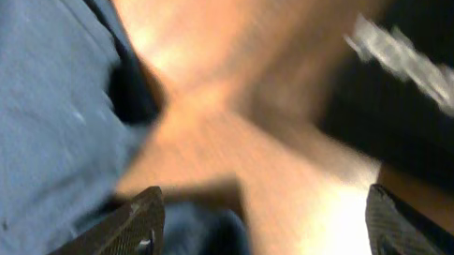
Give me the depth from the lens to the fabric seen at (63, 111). 0.206m.
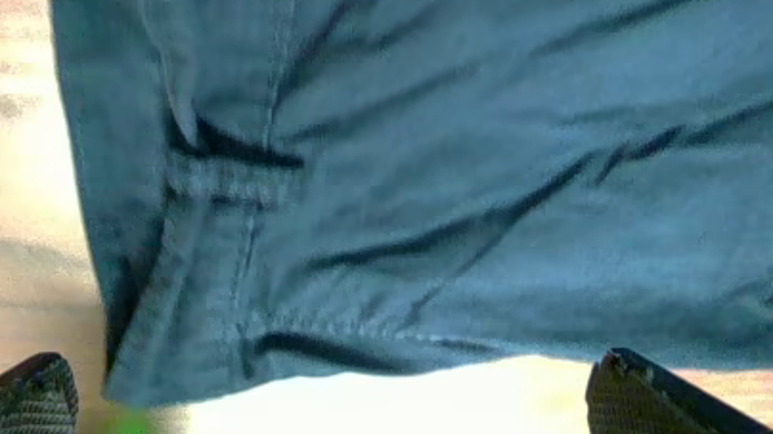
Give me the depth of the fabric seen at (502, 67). 0.196m.
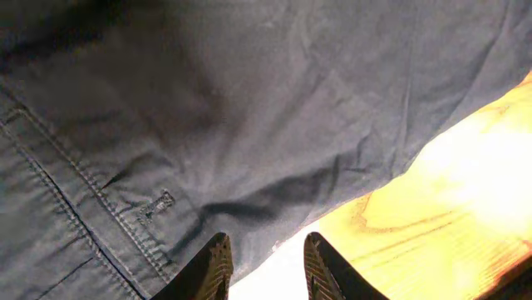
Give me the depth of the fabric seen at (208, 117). 0.168m.
